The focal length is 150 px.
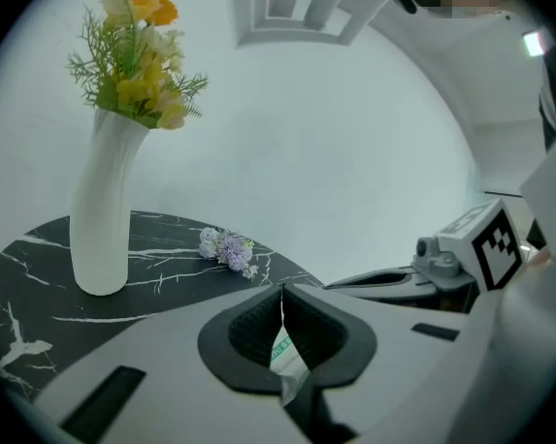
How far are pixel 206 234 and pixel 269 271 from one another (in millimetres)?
220

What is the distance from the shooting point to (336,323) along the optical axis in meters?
0.057

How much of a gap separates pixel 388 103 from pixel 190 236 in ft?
4.042

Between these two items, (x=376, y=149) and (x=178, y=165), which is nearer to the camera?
(x=178, y=165)

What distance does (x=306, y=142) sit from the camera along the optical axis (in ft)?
1.976

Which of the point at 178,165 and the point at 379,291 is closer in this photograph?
the point at 379,291

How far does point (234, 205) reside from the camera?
0.620 meters

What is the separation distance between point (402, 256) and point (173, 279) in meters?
1.200

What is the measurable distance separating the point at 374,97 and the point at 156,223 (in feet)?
3.929

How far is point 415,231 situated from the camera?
793mm

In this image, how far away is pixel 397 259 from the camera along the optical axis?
80.3cm

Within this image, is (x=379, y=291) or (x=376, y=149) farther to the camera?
(x=376, y=149)

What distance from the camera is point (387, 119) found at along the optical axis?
2.021 ft

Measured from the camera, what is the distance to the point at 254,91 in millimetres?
527

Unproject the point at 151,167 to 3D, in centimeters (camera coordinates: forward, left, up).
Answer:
(49.9, 55.0, 23.3)

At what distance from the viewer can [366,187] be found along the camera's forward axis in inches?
26.65

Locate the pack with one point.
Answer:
(286,354)

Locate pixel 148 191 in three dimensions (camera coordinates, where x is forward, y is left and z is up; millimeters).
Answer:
(520, 572, 130)
